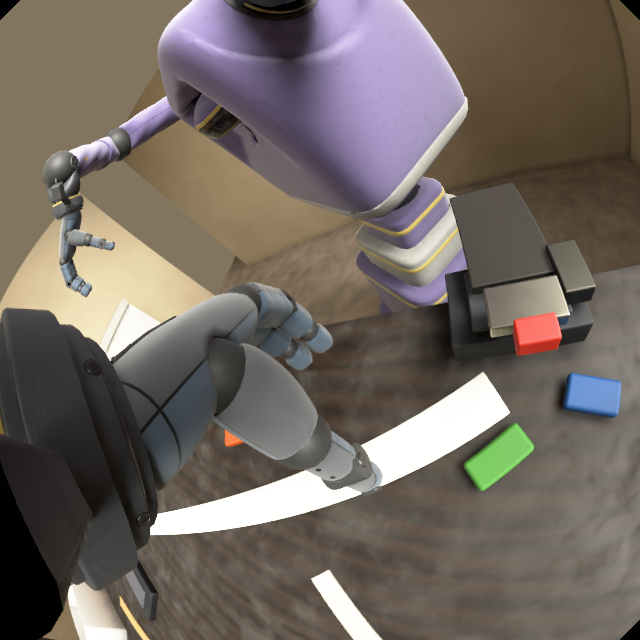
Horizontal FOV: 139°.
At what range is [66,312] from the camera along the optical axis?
1.046 meters

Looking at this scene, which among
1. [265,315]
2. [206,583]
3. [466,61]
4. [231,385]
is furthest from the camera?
[466,61]

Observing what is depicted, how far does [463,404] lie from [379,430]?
0.083 metres

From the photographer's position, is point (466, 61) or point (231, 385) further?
point (466, 61)

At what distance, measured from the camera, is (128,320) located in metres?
1.149

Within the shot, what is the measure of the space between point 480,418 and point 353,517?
0.479 ft

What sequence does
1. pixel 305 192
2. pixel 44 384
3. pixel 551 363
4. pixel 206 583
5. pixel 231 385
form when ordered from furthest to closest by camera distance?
pixel 305 192, pixel 206 583, pixel 551 363, pixel 231 385, pixel 44 384

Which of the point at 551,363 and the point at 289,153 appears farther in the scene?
the point at 289,153

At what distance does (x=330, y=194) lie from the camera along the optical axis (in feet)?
1.194

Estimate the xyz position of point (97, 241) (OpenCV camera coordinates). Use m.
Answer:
(-0.385, -0.136, 0.329)

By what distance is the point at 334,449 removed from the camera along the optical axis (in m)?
0.090

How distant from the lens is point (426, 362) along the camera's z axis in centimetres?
24.1

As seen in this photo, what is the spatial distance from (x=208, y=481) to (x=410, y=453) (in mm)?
306

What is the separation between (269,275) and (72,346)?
2.135m

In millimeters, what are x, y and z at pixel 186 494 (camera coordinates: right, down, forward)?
(-225, 294, 338)

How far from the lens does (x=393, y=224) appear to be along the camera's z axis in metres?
0.542

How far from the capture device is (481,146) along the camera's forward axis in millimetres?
1067

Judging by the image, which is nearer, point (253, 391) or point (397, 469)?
point (253, 391)

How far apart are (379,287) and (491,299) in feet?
2.063

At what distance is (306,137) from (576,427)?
0.396m

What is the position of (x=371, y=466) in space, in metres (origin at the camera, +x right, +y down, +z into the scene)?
(0.023, 0.065, 0.103)

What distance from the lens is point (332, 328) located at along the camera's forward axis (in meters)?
0.338

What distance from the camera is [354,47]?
19.9cm
